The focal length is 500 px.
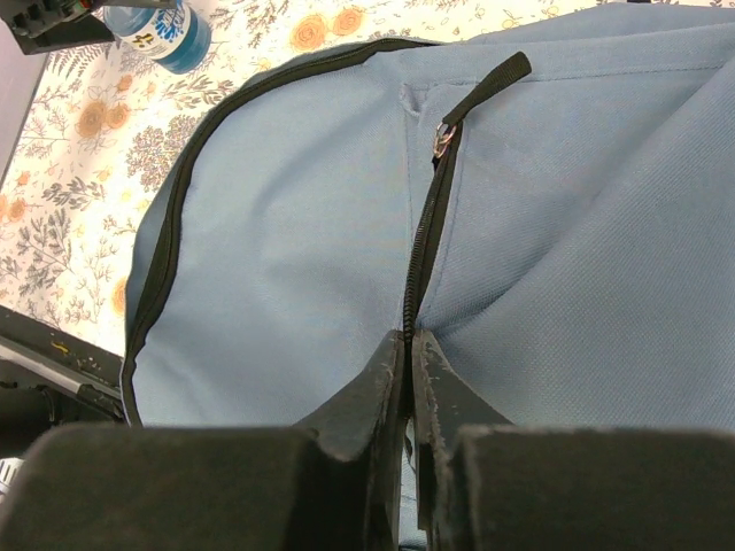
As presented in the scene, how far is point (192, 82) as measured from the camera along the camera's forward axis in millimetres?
518

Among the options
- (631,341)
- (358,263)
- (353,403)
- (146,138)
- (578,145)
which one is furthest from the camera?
(146,138)

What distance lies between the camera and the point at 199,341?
318 millimetres

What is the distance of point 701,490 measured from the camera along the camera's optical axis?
2.9cm

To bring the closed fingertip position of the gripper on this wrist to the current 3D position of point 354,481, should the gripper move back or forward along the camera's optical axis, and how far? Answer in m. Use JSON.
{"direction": "back", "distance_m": 0.103}

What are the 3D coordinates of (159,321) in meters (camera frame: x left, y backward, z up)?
(0.137, -0.340, -0.031)

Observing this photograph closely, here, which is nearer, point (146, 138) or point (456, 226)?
point (456, 226)

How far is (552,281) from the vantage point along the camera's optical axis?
0.667 ft

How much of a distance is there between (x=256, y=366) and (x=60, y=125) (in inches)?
18.89

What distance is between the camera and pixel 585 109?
225mm

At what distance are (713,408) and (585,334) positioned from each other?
5.9 cm

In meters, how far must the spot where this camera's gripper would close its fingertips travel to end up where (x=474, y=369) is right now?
0.072

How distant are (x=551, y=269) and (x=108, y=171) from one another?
0.502m

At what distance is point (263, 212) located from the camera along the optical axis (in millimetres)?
326

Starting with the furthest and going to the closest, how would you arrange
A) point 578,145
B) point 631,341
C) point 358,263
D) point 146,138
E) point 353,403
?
point 146,138 > point 358,263 > point 578,145 > point 631,341 > point 353,403

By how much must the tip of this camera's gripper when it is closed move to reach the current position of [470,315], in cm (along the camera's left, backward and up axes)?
(-3.3, -6.9, 0.3)

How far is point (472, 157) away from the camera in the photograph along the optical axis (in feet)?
0.782

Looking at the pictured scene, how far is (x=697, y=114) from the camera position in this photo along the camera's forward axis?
202 mm

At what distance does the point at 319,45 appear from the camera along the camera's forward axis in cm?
45.3

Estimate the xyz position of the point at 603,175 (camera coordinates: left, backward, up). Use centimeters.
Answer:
(-10.7, -21.6, 4.5)

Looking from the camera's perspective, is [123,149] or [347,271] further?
[123,149]

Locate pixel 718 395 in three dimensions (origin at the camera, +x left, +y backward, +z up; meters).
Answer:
(-0.143, -0.189, -0.049)

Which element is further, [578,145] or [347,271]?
[347,271]

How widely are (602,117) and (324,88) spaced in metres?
0.168

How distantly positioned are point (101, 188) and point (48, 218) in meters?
0.082

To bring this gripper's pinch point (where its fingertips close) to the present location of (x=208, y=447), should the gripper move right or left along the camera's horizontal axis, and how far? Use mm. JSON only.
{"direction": "left", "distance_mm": 23}

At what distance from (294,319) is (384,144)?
11.3 cm
